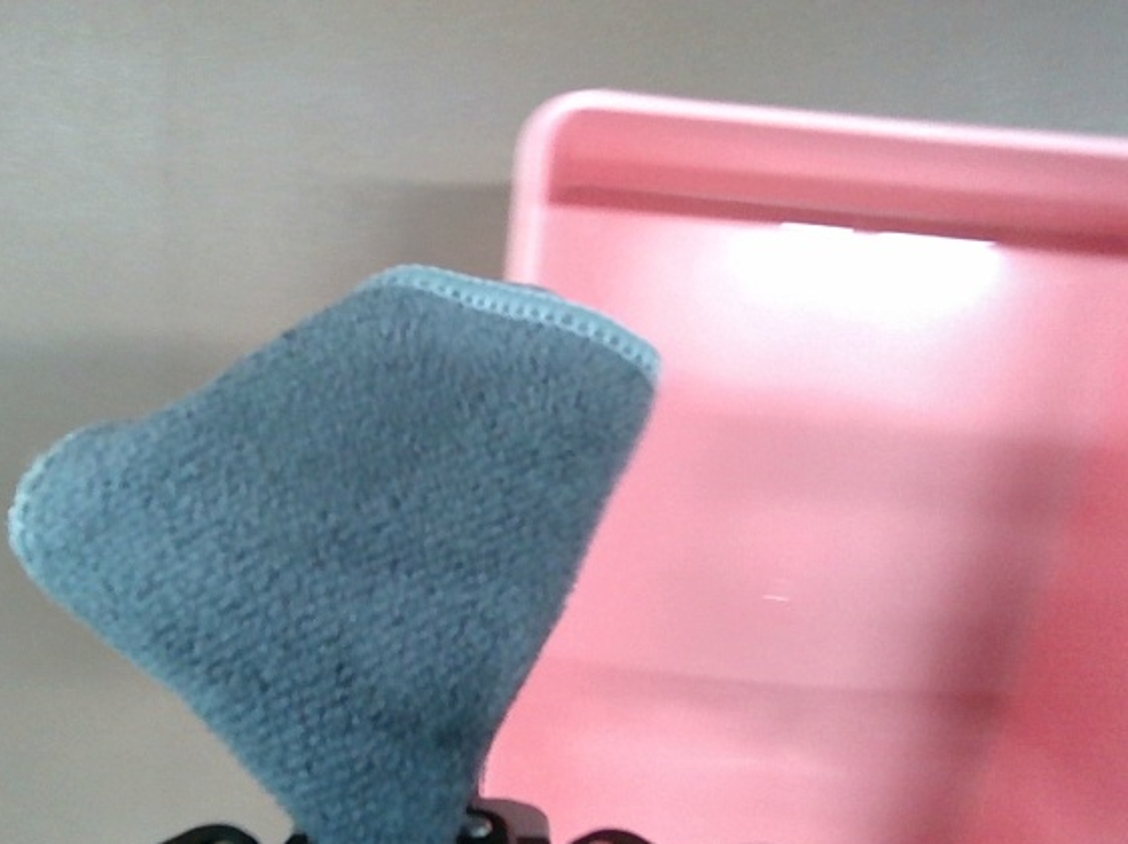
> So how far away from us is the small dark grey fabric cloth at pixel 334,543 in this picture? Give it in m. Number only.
0.113
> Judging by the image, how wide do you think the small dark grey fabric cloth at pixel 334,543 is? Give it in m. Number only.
0.079
